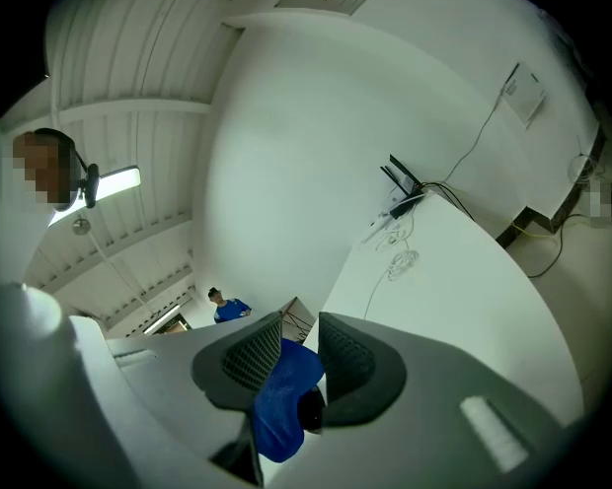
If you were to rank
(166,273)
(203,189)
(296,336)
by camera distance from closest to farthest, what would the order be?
(203,189) < (296,336) < (166,273)

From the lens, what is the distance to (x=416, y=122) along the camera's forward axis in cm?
52.1

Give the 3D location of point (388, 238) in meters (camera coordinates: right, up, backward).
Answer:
(0.336, 0.025, -0.563)

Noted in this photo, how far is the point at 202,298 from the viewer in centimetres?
334.7

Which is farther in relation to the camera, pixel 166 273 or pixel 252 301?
pixel 166 273

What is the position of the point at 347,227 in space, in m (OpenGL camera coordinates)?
(0.283, 0.116, -0.978)

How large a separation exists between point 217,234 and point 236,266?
48.1cm

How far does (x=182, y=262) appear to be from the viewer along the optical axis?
2.624 meters

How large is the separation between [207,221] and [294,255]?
51.57 inches

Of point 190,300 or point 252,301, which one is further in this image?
point 190,300

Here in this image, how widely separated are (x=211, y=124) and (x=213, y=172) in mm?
485

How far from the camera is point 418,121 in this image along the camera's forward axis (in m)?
0.513

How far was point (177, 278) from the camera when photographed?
2.619 meters

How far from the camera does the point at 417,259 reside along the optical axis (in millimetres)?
315

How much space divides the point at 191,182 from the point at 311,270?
1919mm

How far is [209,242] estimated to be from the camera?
1.910 metres

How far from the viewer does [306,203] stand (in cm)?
103.2

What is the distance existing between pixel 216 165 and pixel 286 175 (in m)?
0.846

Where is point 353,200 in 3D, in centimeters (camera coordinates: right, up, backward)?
(30.0, 27.4, -88.4)

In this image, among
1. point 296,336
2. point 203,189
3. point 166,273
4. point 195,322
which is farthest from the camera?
point 195,322

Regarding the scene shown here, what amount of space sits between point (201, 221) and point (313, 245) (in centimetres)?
165.5

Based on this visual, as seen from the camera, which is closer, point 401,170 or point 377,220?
point 401,170

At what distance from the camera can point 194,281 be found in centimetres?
319.1
